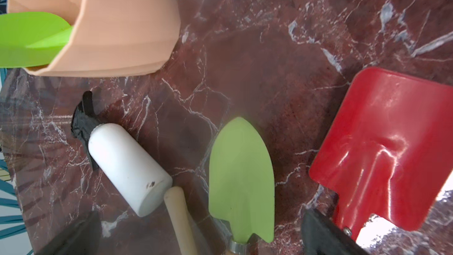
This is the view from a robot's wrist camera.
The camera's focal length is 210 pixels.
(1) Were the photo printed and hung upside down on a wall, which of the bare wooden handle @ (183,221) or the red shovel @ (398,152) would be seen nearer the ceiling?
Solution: the bare wooden handle
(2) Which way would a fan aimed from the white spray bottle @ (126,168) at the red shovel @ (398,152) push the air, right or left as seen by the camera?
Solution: right
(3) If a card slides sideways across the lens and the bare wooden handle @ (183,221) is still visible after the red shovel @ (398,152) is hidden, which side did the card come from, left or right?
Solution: right
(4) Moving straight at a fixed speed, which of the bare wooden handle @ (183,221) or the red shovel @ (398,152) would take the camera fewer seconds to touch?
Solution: the red shovel
